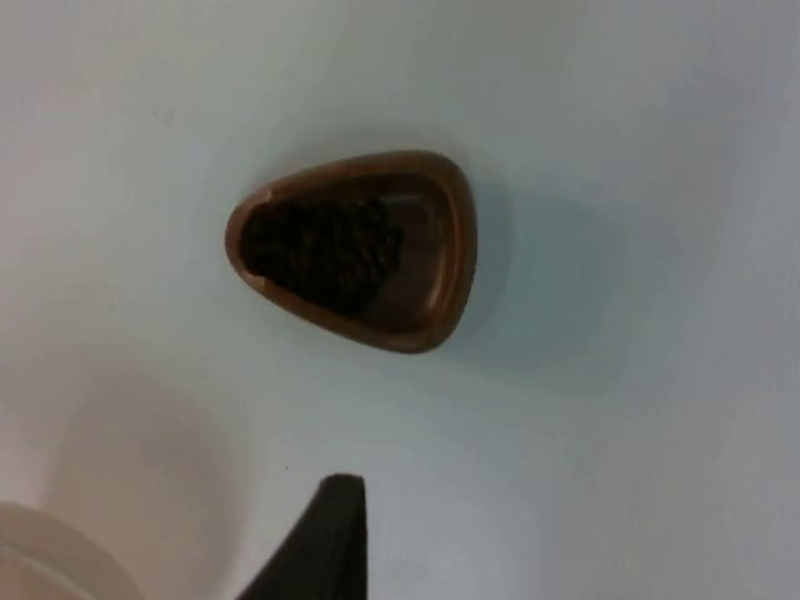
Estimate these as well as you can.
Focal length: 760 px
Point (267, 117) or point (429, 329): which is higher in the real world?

Point (429, 329).

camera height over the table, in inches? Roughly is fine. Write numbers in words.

Twelve inches.

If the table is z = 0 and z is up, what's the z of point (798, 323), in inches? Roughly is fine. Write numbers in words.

Zero inches.

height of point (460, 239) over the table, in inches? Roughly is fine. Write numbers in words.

One inch.

